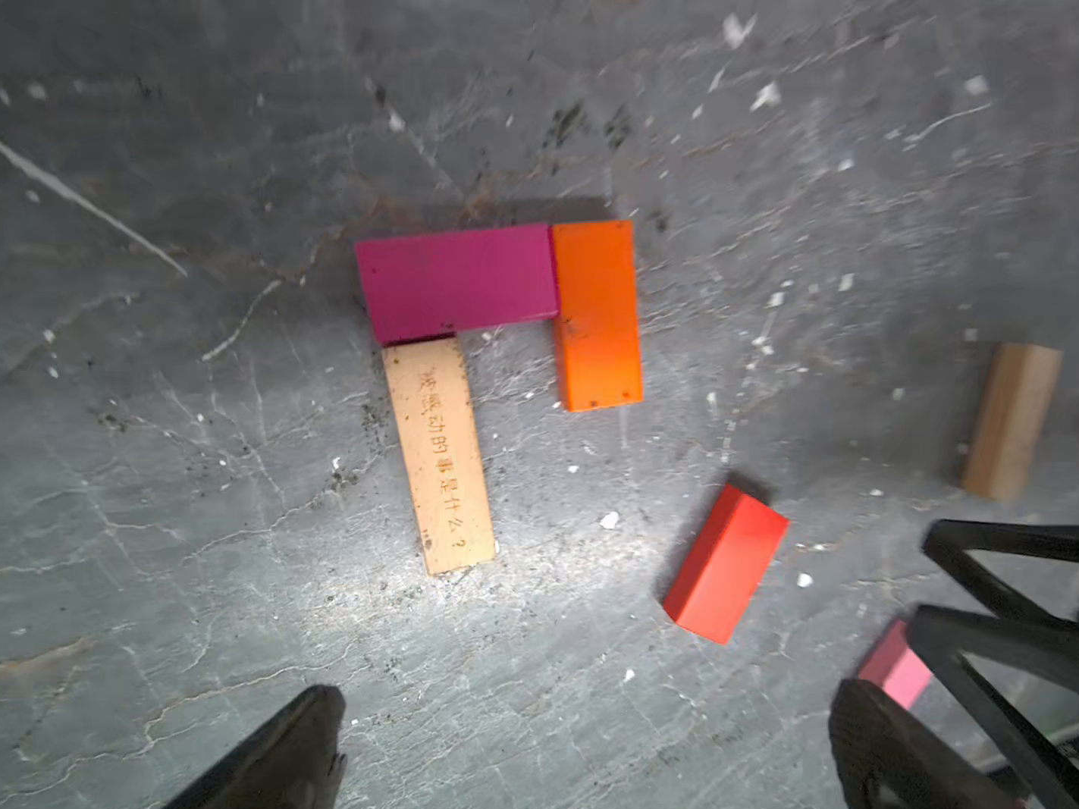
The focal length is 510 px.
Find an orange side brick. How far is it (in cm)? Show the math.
Location: (598, 339)
Edge pixels: (555, 318), (636, 313)
Span in pixels = √((636 - 555)² + (318 - 313)²) = 81 px
Actual span ≈ 2.9 cm
Distance = focal length · actual span / span in pixels = 510 · 2.9 / 81 = 18.3 cm
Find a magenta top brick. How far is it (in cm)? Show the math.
Location: (466, 279)
Edge pixels: (365, 294), (554, 271)
Span in pixels = √((554 - 365)² + (294 - 271)²) = 190 px
Actual span ≈ 5.9 cm
Distance = focal length · actual span / span in pixels = 510 · 5.9 / 190 = 15.8 cm
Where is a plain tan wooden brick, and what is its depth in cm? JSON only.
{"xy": [1027, 365], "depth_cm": 25.5}
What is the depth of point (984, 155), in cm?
23.6
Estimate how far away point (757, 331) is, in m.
0.217
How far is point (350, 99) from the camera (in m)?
0.156
